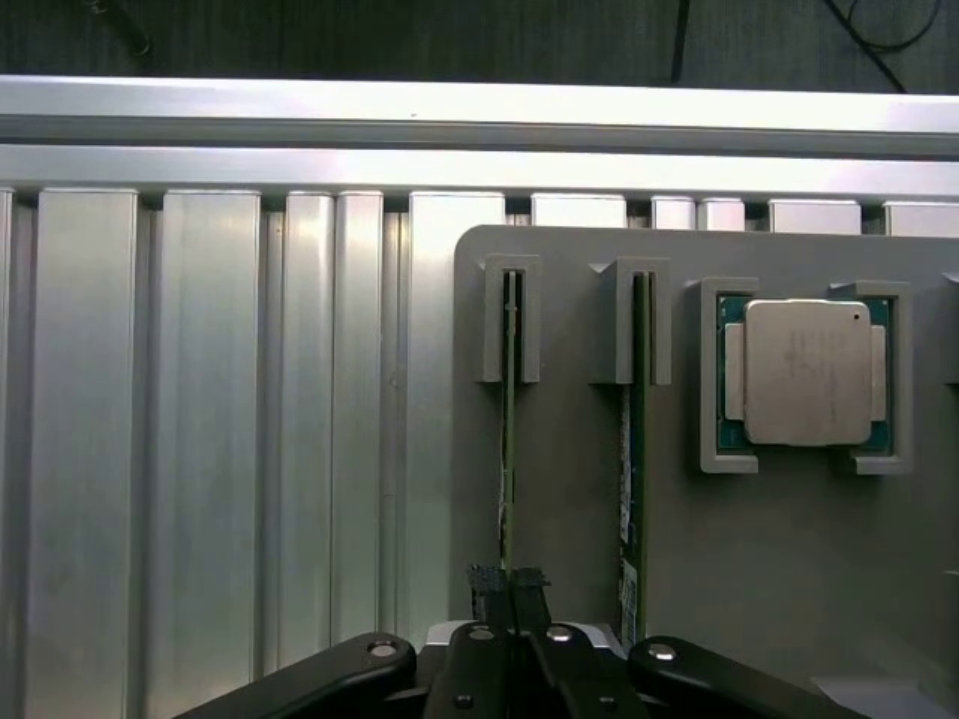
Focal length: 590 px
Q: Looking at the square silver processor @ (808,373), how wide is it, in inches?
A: It's about 1.5 in across.
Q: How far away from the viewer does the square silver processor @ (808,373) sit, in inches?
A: I'd estimate 6.8 in.
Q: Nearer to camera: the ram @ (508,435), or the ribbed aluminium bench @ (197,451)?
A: The nearer one is the ram.
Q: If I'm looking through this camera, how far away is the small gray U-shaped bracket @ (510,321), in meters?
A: Close to 0.162 m.
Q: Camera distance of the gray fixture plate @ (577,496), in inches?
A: I'd estimate 7.1 in.
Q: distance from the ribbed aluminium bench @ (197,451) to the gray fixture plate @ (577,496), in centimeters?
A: Somewhere around 12.1 cm.
